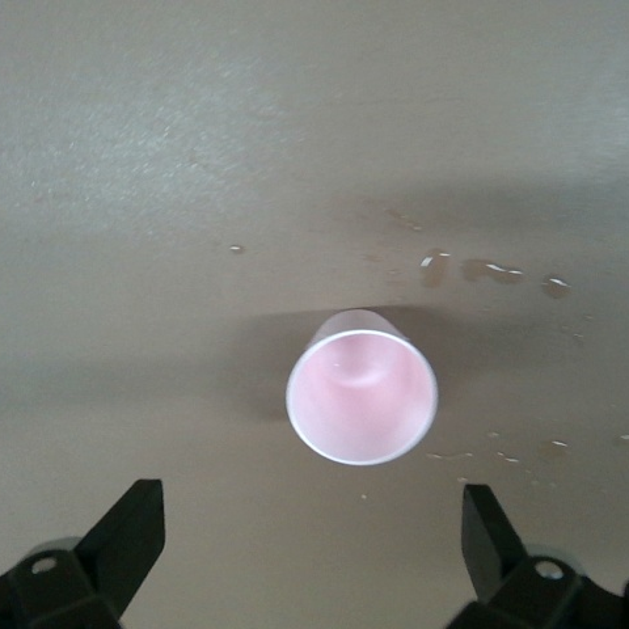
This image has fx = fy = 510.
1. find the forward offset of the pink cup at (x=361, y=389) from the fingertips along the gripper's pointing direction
Approx. 18.3 cm.
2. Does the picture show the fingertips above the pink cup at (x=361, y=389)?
No.
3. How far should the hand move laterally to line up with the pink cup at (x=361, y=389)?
That's 2.0 cm to the right.
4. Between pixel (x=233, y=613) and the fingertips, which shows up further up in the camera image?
In the camera image, the fingertips appear further up.
